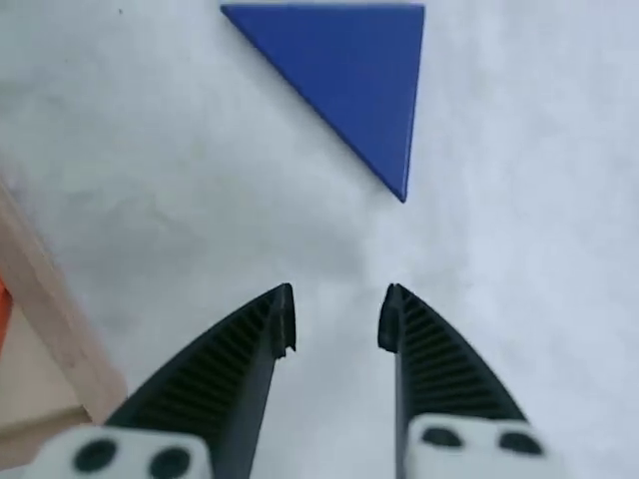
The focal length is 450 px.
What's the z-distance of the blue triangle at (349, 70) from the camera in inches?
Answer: 4.3
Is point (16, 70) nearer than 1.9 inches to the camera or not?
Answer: no
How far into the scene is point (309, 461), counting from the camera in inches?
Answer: 6.4
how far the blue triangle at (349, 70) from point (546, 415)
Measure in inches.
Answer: 5.0
